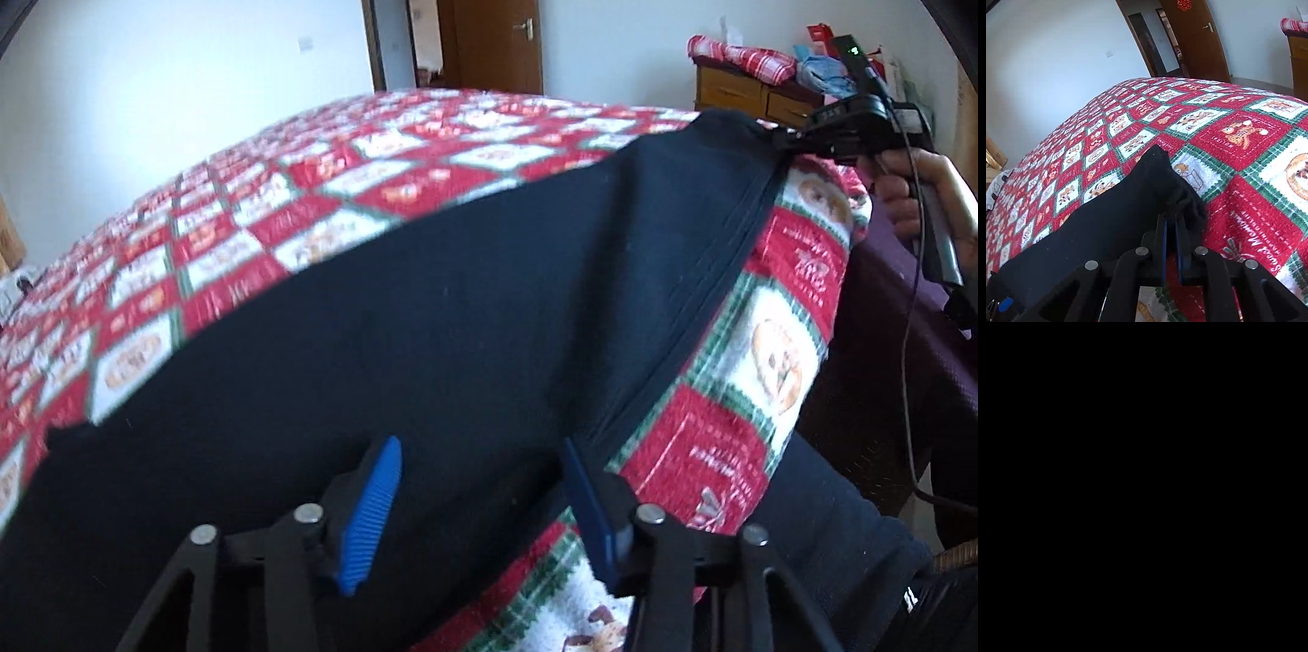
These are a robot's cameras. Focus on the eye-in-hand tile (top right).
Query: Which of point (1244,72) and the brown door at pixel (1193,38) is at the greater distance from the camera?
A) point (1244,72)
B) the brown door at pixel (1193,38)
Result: B) the brown door at pixel (1193,38)
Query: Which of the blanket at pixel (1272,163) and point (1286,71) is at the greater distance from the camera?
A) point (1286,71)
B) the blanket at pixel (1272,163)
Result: A) point (1286,71)
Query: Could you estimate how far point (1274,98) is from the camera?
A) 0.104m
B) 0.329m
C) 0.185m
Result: C) 0.185m
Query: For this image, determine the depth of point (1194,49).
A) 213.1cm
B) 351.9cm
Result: A) 213.1cm
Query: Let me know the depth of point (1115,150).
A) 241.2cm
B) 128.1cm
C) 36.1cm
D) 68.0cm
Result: C) 36.1cm
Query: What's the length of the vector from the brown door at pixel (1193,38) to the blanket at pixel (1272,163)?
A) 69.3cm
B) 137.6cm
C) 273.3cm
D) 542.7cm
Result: C) 273.3cm
